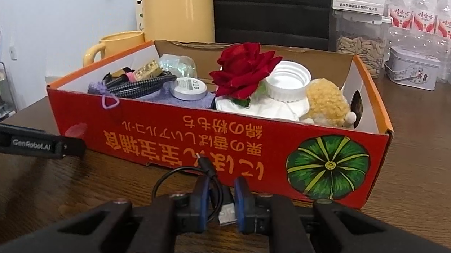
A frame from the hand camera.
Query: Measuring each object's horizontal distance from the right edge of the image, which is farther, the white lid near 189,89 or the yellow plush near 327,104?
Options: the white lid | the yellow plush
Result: the white lid
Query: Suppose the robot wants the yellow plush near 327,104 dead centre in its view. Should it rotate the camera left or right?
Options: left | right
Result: right
